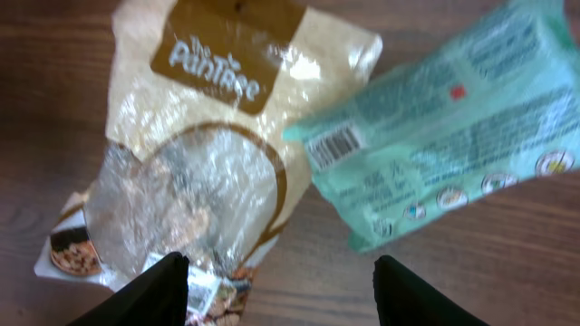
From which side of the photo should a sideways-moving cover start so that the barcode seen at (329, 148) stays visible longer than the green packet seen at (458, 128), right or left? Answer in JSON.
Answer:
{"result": "right"}
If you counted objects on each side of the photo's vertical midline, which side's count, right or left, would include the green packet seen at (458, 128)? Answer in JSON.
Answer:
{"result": "right"}
